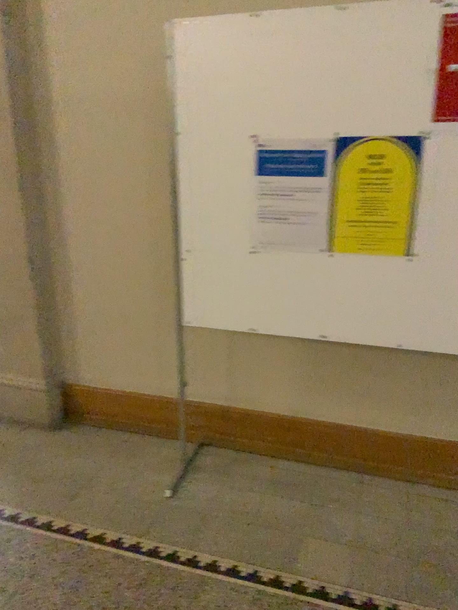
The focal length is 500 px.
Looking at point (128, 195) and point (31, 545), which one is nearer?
point (31, 545)

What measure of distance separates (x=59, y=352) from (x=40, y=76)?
1.42 metres

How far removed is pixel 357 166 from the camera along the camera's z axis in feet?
5.94

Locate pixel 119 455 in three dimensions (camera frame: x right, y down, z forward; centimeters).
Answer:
(-55, 79, 253)

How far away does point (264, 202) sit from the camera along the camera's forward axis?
1950 millimetres

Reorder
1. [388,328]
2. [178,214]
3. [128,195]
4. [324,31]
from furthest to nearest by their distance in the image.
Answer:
1. [128,195]
2. [178,214]
3. [388,328]
4. [324,31]

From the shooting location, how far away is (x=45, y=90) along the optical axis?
2396 mm

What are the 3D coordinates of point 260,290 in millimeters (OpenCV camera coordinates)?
(131, -31, 2066)

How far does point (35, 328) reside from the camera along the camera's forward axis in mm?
2678

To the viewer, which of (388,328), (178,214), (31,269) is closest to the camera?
(388,328)

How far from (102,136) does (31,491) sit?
65.6 inches

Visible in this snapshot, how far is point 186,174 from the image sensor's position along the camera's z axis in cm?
202

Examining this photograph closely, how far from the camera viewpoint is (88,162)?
2439 mm

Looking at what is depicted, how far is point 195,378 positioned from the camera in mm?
2592

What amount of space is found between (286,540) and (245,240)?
3.90ft

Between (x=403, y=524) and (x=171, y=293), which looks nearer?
(x=403, y=524)

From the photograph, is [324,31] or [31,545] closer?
[324,31]

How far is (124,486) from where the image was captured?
7.54 feet

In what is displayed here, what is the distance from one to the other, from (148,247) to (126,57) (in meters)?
0.86

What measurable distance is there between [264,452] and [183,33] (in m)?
1.90

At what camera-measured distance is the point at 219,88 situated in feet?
6.19

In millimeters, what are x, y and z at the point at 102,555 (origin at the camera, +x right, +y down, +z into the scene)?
(-474, 972, 1906)

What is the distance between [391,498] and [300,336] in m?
0.85
